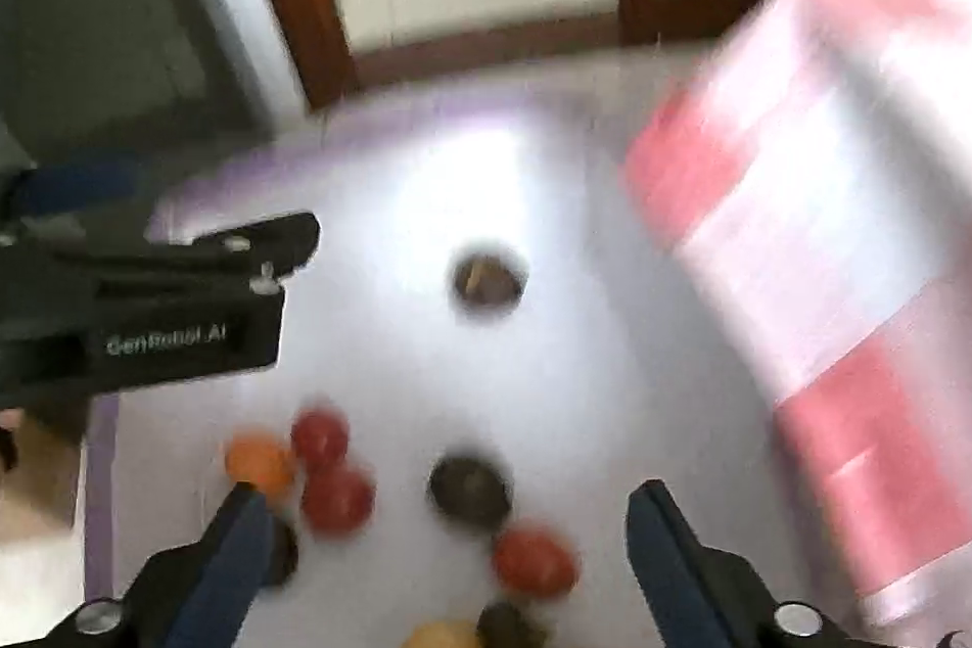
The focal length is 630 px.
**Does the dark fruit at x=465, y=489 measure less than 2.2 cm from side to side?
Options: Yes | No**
No

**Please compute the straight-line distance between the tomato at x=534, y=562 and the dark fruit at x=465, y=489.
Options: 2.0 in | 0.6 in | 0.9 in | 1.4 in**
2.0 in

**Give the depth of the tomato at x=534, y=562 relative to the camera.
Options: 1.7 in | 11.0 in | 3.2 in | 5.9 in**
11.0 in

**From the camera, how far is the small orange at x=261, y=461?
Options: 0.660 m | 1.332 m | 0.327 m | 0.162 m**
0.327 m

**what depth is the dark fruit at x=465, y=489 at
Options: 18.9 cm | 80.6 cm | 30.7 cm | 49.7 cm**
30.7 cm

